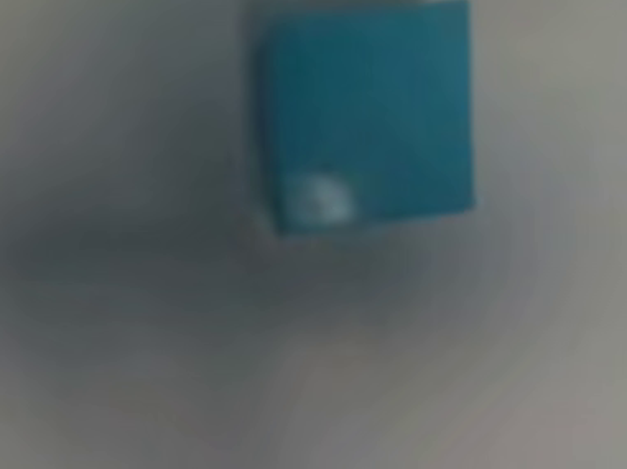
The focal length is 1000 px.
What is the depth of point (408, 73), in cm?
21.8
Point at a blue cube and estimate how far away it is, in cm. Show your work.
Pixel: (364, 89)
Opposite edges: (360, 10), (378, 222)
Apparent span = √((378 − 360)² + (222 − 10)²) = 213 px
True span ≈ 4.6 cm
Distance = focal length × true span / apparent span = 1000 × 4.6 / 213 = 21.6 cm
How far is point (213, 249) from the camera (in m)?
0.26
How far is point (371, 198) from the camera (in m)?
0.22
